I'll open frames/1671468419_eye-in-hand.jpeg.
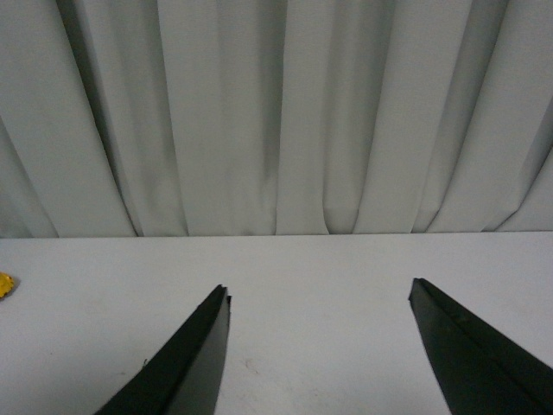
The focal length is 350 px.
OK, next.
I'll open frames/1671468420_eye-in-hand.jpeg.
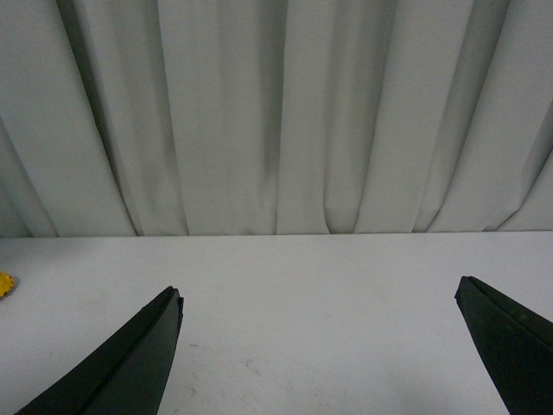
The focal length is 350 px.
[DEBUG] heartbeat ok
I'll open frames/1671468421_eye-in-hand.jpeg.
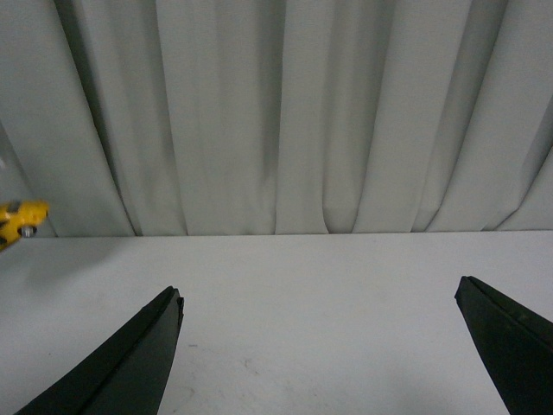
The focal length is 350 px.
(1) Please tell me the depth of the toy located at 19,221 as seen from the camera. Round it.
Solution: 0.37 metres
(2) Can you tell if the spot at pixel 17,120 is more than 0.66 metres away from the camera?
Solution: no
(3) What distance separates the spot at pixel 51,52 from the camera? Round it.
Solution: 0.40 metres
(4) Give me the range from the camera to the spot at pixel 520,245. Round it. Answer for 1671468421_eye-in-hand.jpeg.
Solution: 0.56 metres
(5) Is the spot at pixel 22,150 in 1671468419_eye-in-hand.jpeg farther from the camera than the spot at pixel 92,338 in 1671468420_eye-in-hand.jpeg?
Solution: yes
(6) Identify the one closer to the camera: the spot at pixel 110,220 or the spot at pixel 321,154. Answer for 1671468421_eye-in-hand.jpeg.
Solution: the spot at pixel 321,154
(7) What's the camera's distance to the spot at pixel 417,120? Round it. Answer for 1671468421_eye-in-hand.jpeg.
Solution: 0.44 metres
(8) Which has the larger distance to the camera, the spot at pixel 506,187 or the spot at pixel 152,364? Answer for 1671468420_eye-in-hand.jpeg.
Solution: the spot at pixel 506,187
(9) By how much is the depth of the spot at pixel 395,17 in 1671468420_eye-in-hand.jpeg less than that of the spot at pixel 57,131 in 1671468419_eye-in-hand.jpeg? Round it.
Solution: 0.08 metres
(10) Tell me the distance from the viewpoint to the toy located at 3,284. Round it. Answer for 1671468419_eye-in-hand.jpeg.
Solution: 0.46 metres
